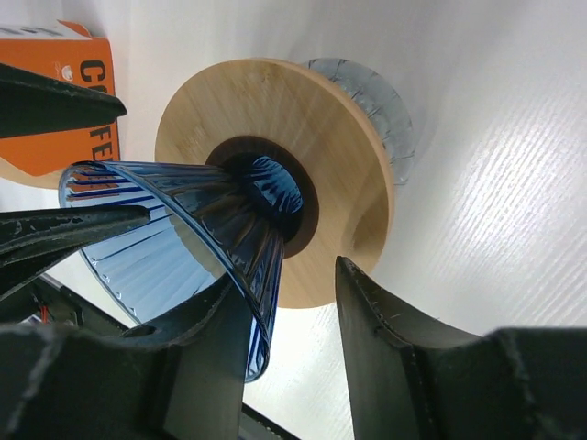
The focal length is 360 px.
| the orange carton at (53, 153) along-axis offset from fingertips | 133mm |
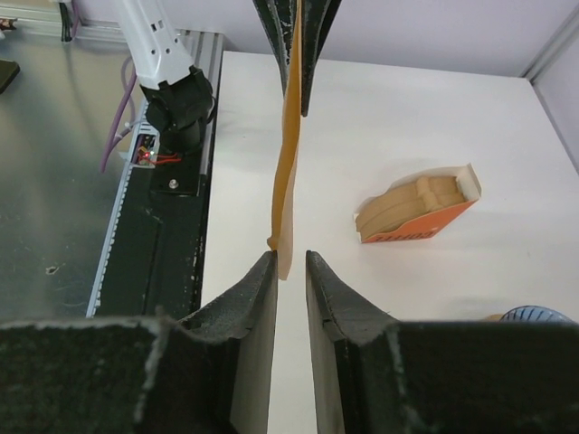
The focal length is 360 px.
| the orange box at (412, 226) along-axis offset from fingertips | 228mm |
